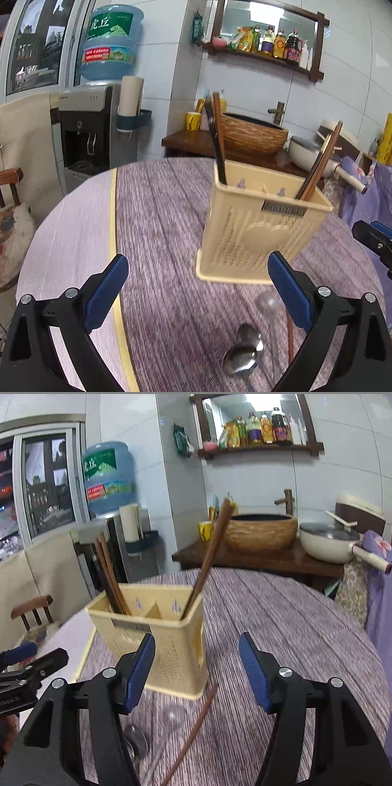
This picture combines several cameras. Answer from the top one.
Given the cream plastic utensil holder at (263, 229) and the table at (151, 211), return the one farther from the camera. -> Between the cream plastic utensil holder at (263, 229) and the table at (151, 211), the object deeper in the scene is the table.
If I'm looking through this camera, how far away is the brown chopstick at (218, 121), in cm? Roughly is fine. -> Relative to the camera, the brown chopstick at (218, 121) sits at a depth of 20 centimetres.
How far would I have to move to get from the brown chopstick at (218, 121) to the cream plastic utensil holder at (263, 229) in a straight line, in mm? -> The distance of the brown chopstick at (218, 121) from the cream plastic utensil holder at (263, 229) is about 132 millimetres.
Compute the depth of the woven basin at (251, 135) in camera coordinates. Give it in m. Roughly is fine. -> The camera sees the woven basin at (251, 135) at a depth of 0.74 metres.
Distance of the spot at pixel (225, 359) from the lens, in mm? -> The camera sees the spot at pixel (225, 359) at a depth of 137 millimetres.
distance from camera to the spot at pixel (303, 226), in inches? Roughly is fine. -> Seen from the camera, the spot at pixel (303, 226) lies at a depth of 7 inches.
